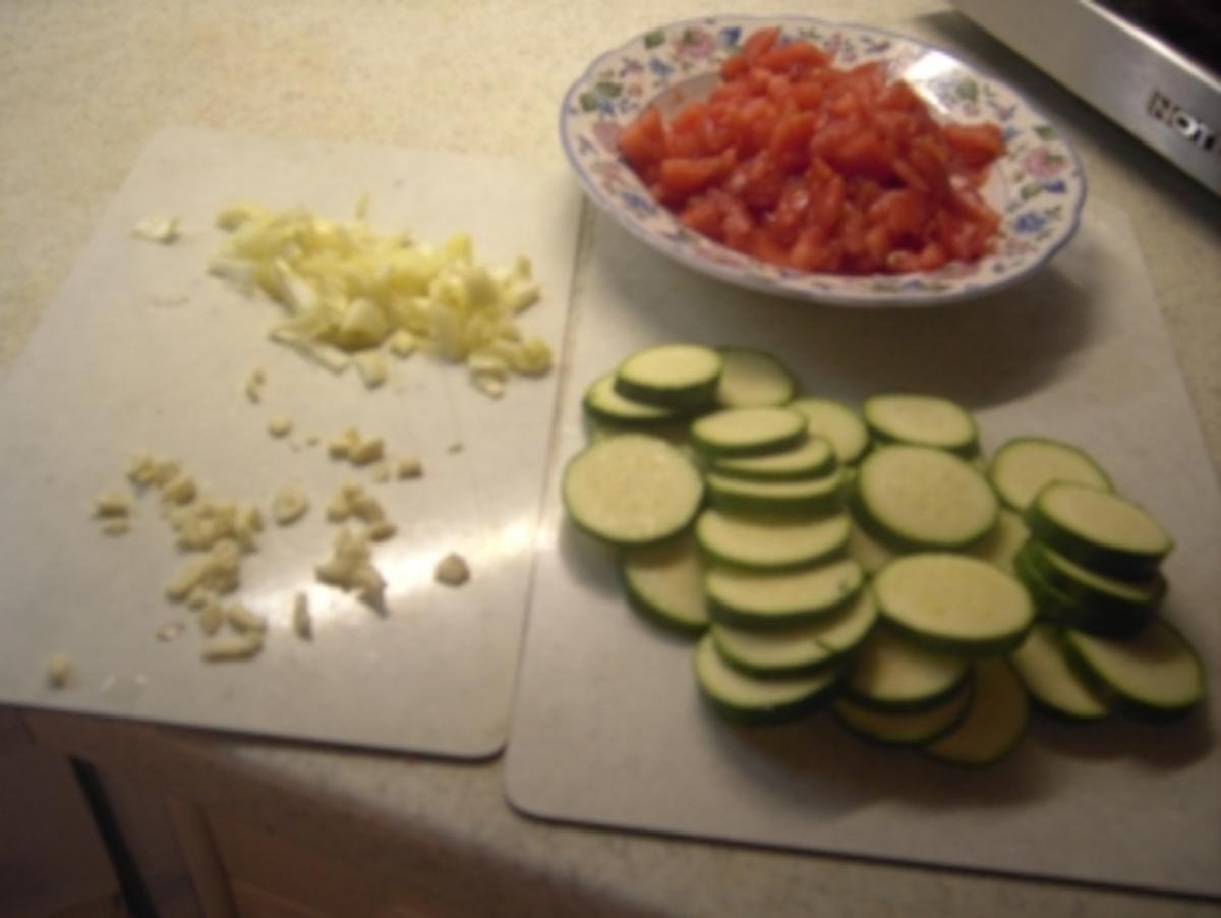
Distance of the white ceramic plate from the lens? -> 0.733 metres
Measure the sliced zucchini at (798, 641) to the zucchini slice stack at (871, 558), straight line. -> 0.056 metres
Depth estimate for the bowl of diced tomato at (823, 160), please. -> 0.659 metres
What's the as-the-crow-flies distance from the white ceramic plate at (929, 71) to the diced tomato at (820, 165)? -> 0.111 metres
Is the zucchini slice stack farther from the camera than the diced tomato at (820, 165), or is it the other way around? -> the diced tomato
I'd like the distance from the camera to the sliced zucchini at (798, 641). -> 0.515 metres
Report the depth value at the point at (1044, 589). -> 0.537 metres
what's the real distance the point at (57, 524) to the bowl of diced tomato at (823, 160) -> 0.319 metres
